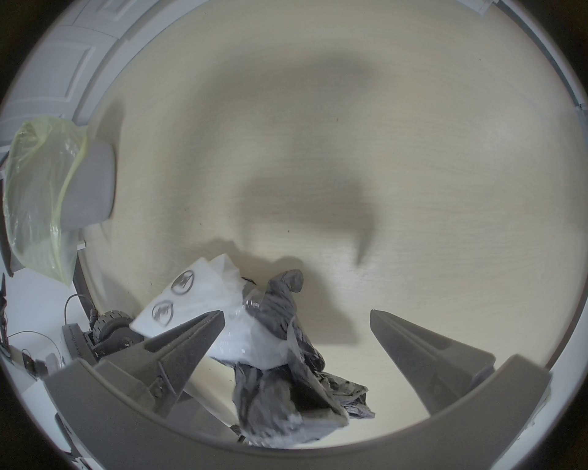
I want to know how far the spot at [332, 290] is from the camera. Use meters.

~0.139 m

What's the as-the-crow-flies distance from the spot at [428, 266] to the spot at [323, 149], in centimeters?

~13.6 cm

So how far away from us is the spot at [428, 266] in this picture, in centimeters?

~11.5 cm

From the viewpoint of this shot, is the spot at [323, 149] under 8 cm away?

no

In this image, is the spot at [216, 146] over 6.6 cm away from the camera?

yes

